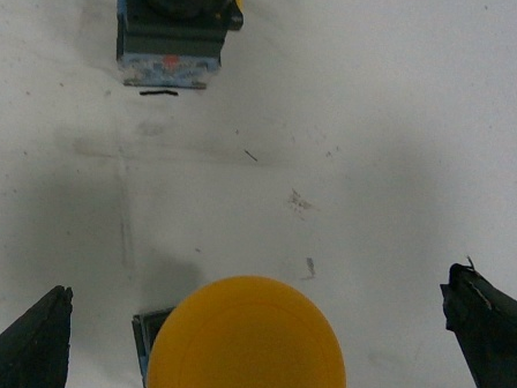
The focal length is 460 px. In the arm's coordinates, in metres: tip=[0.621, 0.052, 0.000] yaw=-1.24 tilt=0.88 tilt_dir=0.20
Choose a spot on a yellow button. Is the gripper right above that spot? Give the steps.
Yellow button: at (246, 367)
Where the gripper would land: (240, 287)
Offset right in the picture ≈ -0.002 m
Offset up in the picture ≈ -0.016 m
Picture right, in the arm's axes = (cos(yaw), sin(yaw)) = (cos(-1.24), sin(-1.24)) = (0.325, -0.946)
Picture up, in the arm's axes = (-sin(yaw), cos(yaw)) = (0.946, 0.325)
Move = offset right × picture right + offset up × picture up = -0.002 × (0.325, -0.946) + (-0.016) × (0.946, 0.325) = (-0.016, -0.003) m
New position = tip + move = (0.621, 0.052) + (-0.016, -0.003) = (0.605, 0.049) m
Length of the move = √((-0.016)² + (-0.003)²) = 0.016 m
Lined up (within 0.02 m)? 0.016 < 0.02, so yes
